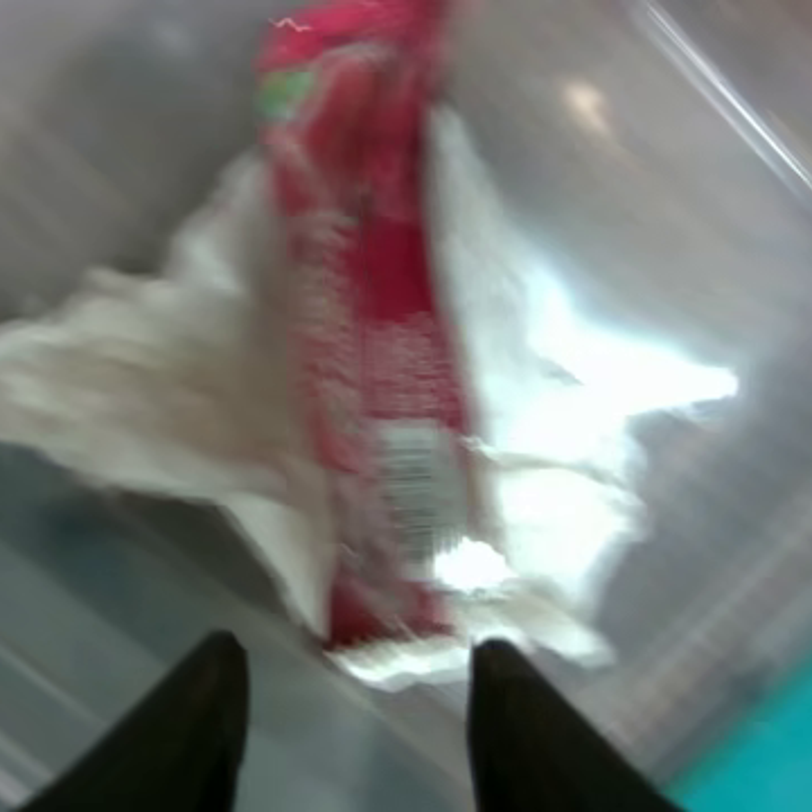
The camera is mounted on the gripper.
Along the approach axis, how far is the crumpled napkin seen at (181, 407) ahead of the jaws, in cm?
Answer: Looks like 5cm.
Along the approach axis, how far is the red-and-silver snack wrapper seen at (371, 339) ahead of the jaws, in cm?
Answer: Looks like 6cm.
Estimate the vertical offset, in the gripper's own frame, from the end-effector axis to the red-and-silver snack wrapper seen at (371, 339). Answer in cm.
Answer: The up/down move of the end effector in its own frame that lines it up with the red-and-silver snack wrapper seen at (371, 339) is 2cm up.
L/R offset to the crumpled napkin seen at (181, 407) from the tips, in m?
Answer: For the crumpled napkin seen at (181, 407): 0.03m to the left.
